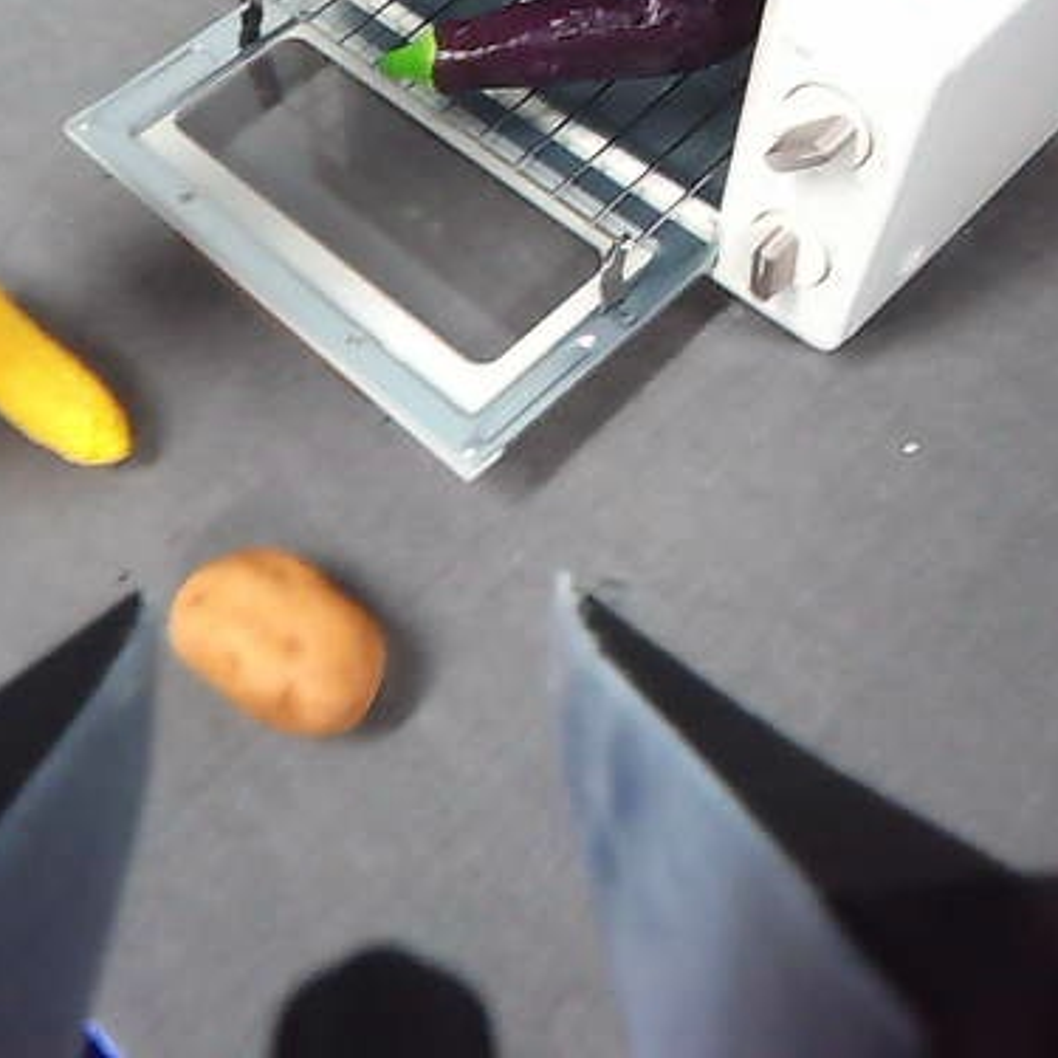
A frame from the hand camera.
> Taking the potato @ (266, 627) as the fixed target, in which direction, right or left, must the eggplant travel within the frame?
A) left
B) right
A)
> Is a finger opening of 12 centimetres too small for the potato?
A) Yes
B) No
B)
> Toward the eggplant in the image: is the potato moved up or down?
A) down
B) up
B)
